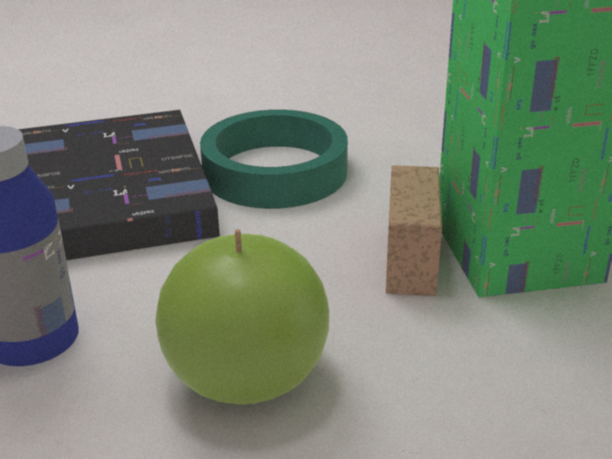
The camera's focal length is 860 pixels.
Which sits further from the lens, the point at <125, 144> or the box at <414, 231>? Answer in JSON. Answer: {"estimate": "point at <125, 144>"}
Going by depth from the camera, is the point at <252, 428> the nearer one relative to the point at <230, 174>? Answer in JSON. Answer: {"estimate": true}
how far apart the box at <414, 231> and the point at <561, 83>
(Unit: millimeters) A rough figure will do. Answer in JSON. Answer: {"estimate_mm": 100}
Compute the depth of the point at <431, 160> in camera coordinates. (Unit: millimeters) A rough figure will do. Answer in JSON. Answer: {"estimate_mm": 585}
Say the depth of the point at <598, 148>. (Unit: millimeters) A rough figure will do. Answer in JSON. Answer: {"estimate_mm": 415}
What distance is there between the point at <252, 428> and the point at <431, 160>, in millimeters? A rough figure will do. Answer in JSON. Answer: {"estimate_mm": 272}
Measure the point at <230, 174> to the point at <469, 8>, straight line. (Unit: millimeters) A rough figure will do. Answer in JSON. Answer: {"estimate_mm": 181}
